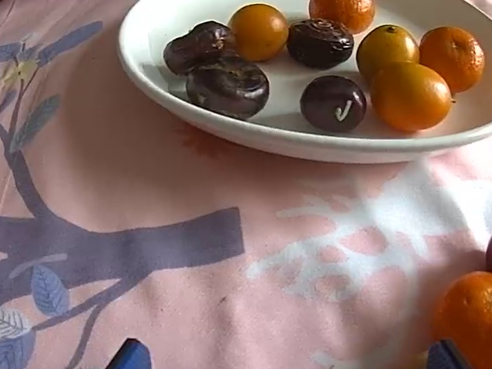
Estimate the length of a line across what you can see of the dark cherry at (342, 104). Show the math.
Real span ≈ 3.1 cm
Edge pixels: (300, 104), (366, 104)
Span in the image = 366 - 300 = 66 px
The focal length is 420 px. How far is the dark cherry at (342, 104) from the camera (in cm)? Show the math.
Depth = focal length × real span / span in the image = 420 × 3.1 / 66 = 19.7 cm
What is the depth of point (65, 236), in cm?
16.7
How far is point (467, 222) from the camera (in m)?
0.180
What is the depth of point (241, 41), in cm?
22.2
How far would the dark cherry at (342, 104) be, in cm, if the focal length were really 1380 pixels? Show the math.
Depth = focal length × real span / span in the image = 1380 × 3.1 / 66 = 64.8 cm
